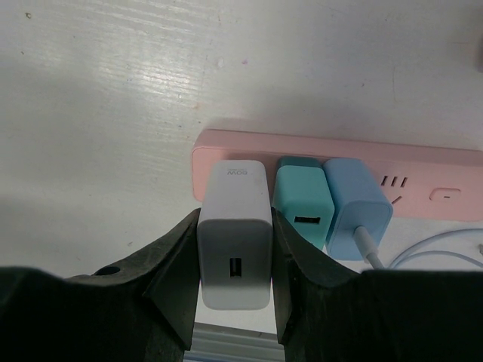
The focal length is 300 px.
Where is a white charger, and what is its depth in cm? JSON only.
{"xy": [235, 229], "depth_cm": 11.8}
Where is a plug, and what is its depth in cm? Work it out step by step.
Location: (361, 204)
Edges: (335, 210), (391, 207)
Apparent span = √((391 − 335)² + (210 − 207)²) = 56 px
Real span ≈ 2.8 cm
Distance from the camera = focal length × real span / apparent span = 300 × 2.8 / 56 = 15.0 cm
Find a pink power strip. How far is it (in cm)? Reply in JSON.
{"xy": [430, 182], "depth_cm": 18.5}
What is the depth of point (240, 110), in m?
0.189
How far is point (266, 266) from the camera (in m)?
0.127
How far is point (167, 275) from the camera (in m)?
0.080
